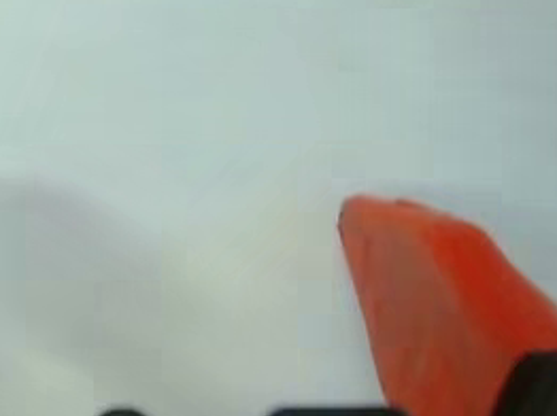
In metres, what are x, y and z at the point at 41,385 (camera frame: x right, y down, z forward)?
(-0.060, 0.046, 0.155)

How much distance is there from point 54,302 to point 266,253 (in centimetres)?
5.5

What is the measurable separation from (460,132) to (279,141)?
41 millimetres

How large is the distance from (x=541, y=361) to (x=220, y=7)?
11.0cm

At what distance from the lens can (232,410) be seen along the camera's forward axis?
16.0 cm

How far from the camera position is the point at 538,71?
0.547 ft

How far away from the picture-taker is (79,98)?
156 mm

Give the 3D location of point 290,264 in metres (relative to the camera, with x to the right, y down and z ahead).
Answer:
(0.003, 0.014, 0.161)

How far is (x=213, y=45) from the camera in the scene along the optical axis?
0.16 metres

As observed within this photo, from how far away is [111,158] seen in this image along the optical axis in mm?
157

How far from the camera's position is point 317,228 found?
162 millimetres

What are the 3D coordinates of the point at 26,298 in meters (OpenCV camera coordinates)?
(-0.064, 0.023, 0.154)

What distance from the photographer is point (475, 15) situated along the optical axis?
165mm

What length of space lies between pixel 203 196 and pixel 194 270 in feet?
0.06

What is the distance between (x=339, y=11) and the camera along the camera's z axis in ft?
0.53

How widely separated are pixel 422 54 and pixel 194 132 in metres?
0.06

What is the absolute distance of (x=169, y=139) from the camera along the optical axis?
6.23 inches

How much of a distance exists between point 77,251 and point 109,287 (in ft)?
0.04
